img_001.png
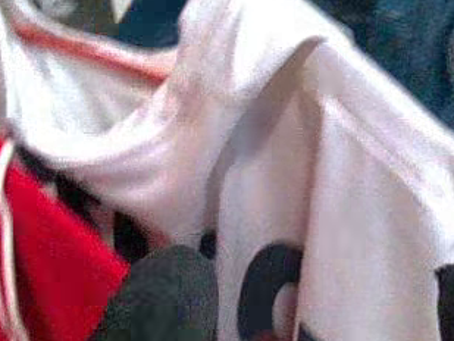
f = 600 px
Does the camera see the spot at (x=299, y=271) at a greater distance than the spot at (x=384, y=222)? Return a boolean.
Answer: true
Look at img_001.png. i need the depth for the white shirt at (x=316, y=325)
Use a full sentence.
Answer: The estimated depth of the white shirt at (x=316, y=325) from the camera is 23.0 centimeters.
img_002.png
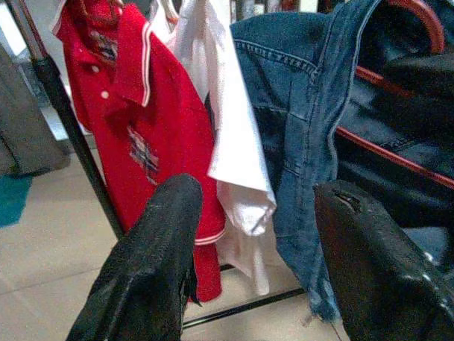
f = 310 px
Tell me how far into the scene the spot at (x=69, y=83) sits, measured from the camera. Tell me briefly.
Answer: The spot at (x=69, y=83) sits 49.6 centimeters from the camera.
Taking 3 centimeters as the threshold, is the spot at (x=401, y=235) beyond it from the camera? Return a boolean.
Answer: true
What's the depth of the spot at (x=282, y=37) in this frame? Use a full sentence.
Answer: The spot at (x=282, y=37) has a depth from the camera of 29.6 centimeters.
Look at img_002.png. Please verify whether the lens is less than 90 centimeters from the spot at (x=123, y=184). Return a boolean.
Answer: true
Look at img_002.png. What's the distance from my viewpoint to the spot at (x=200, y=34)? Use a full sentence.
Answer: Seen from the camera, the spot at (x=200, y=34) lies at a depth of 33.6 centimeters.
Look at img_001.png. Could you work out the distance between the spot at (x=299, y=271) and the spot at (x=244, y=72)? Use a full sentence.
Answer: The segment joining the spot at (x=299, y=271) and the spot at (x=244, y=72) has a length of 8.6 centimeters.
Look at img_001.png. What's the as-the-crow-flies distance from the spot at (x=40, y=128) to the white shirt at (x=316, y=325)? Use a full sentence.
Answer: The spot at (x=40, y=128) and the white shirt at (x=316, y=325) are 15.2 centimeters apart.
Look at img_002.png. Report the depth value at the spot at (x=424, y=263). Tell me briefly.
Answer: The spot at (x=424, y=263) sits 6.0 centimeters from the camera.
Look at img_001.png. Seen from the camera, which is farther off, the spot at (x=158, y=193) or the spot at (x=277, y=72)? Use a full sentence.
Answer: Between the spot at (x=158, y=193) and the spot at (x=277, y=72), the object deeper in the scene is the spot at (x=158, y=193).
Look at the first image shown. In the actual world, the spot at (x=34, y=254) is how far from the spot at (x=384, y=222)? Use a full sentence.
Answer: The spot at (x=34, y=254) and the spot at (x=384, y=222) are 12.5 centimeters apart.
